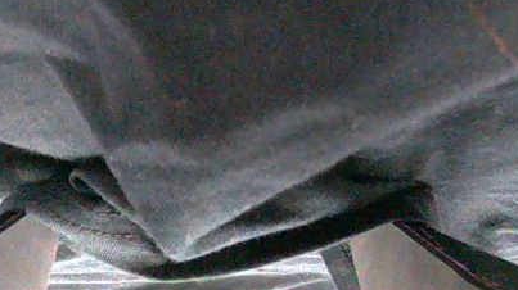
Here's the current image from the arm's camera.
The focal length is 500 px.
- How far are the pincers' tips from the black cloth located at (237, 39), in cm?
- 8.1 cm
